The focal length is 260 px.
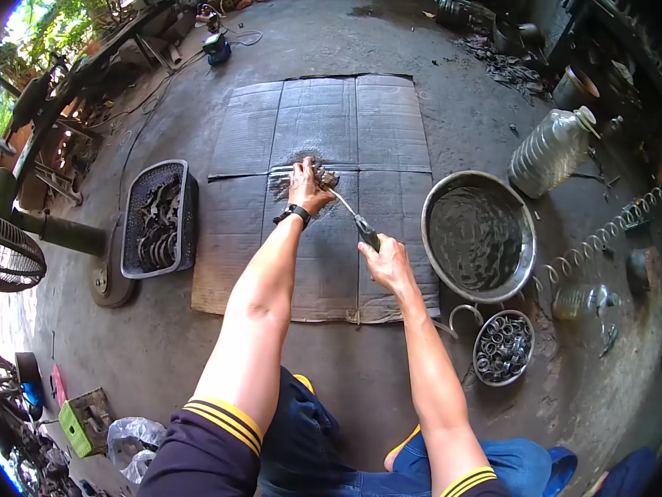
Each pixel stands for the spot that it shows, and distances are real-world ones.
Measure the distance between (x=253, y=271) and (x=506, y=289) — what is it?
1.866ft

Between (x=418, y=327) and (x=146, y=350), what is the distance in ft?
2.59

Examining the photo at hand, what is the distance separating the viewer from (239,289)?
281mm

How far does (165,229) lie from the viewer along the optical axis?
66.2 cm

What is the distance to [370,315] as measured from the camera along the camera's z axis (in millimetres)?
578

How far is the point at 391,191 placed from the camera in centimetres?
63.1

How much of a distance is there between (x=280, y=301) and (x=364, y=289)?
0.33 meters

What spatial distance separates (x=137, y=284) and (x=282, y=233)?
61.3 centimetres

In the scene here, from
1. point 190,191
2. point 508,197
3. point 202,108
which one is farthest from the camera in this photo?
point 202,108

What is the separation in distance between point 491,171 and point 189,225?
2.887ft

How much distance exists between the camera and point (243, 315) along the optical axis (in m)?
0.25

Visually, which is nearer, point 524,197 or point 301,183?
point 301,183

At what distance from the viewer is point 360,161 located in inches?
25.94

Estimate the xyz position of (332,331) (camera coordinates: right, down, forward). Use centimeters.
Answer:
(0.5, 19.6, 58.1)

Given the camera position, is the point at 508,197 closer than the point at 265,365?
No

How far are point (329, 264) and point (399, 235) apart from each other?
0.612ft

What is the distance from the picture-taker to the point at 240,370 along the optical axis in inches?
7.71

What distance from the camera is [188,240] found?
61.1cm

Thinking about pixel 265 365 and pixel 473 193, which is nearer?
pixel 265 365

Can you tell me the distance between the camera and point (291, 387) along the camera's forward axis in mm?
255

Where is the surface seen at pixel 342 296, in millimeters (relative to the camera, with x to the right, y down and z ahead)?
(28, 113, 593)

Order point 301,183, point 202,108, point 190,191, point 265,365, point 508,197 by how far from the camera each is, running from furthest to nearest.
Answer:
point 202,108, point 190,191, point 508,197, point 301,183, point 265,365

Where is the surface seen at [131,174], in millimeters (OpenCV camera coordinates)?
(-778, -290, 735)
